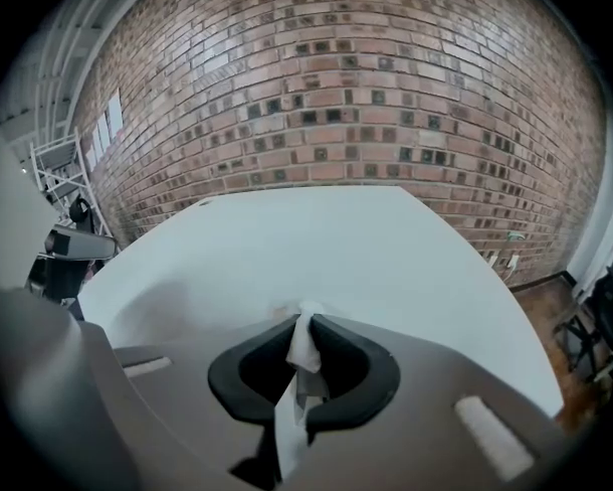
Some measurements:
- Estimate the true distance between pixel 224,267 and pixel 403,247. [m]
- Looks like 0.251 meters.
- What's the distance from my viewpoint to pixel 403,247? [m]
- Its depth is about 0.192 meters.
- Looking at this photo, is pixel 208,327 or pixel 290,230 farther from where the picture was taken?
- Probably pixel 290,230.
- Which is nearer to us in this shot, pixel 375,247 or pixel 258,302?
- Pixel 258,302, I think.
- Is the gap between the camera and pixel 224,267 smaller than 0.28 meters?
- yes
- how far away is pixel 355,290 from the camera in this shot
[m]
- 0.145 meters or so.
